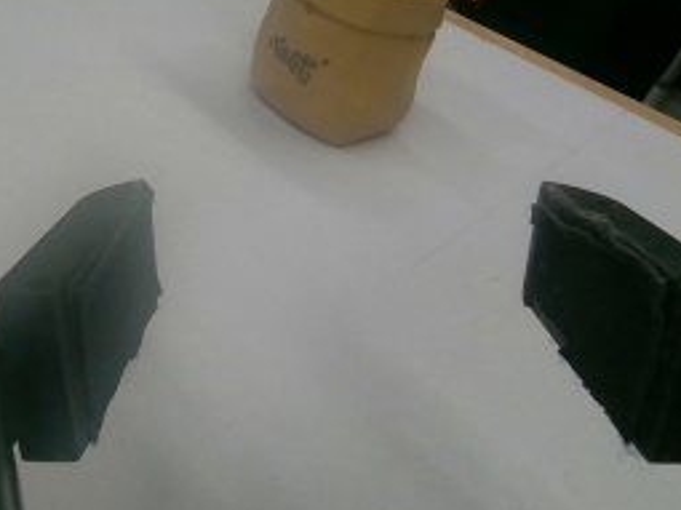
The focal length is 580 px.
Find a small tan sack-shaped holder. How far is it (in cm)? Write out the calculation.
Location: (345, 36)
Edge pixels: (268, 13), (421, 69)
Span in pixels = √((421 − 268)² + (69 − 13)²) = 163 px
Actual span ≈ 7.6 cm
Depth = focal length × actual span ÷ span in pixels = 580 × 7.6 ÷ 163 = 27.0 cm
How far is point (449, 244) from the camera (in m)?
0.237
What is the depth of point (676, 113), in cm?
148.3
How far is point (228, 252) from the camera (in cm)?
20.4
